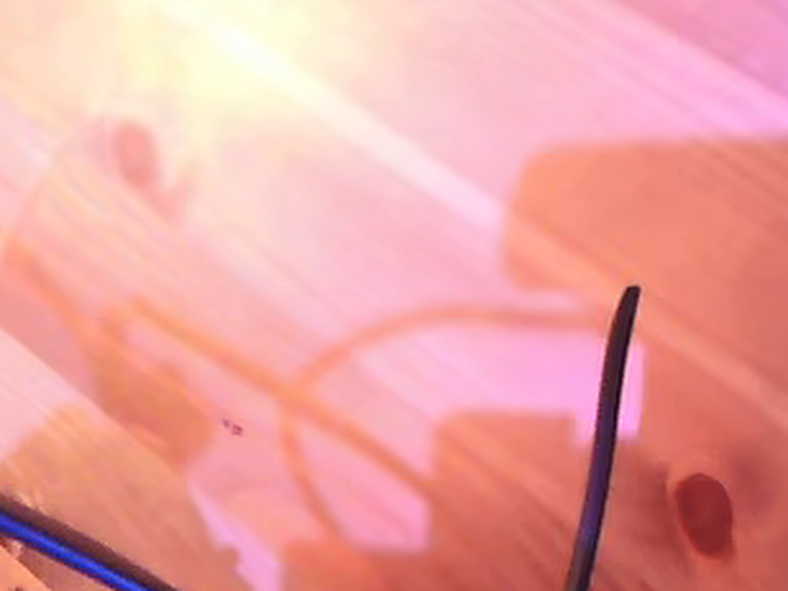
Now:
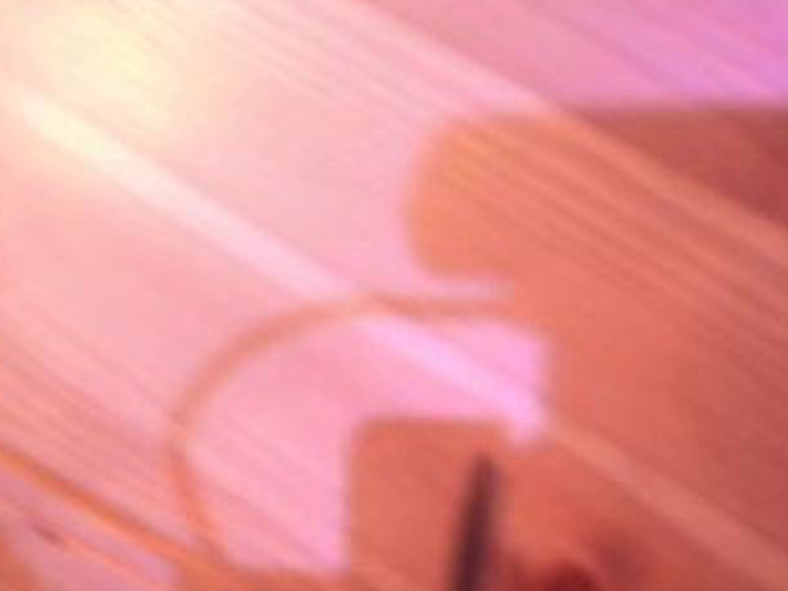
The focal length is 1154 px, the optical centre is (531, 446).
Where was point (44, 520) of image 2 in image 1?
[226, 412]
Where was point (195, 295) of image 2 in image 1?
[375, 217]
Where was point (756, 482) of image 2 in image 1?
out of view
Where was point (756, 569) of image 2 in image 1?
out of view
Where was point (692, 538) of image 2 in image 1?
out of view
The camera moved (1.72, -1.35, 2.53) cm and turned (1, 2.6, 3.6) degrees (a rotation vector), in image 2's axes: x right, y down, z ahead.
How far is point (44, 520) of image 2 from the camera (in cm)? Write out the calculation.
Match in image 1: (226, 412)
Lens distortion: small
Corrected for the turn = (226, 412) rotated by (-1, -2.6, -3.6) degrees = (168, 453)
Parallax in x = 168 - 44 = 124 px
Pixels from centre = 168 - 531 = -363 px
Depth = (focal length * move right - pixels from centre * move ahead) / parallax = (1154 * 1.72 - (-363) * 2.53) / 124 = (1984.88 - (-918.39)) / 124 = 2903.27 / 124 = 23.4 cm
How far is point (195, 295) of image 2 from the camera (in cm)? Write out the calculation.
Match in image 1: (375, 217)
Lens distortion: small
Corrected for the turn = (375, 217) rotated by (-1, -2.6, -3.6) degrees = (308, 248)
Parallax in x = 308 - 195 = 113 px
Pixels from centre = 308 - 531 = -223 px
Depth = (focal length * move right - pixels from centre * move ahead) / parallax = (1154 * 1.72 - (-223) * 2.53) / 113 = (1984.88 - (-564.19)) / 113 = 2549.07 / 113 = 22.6 cm
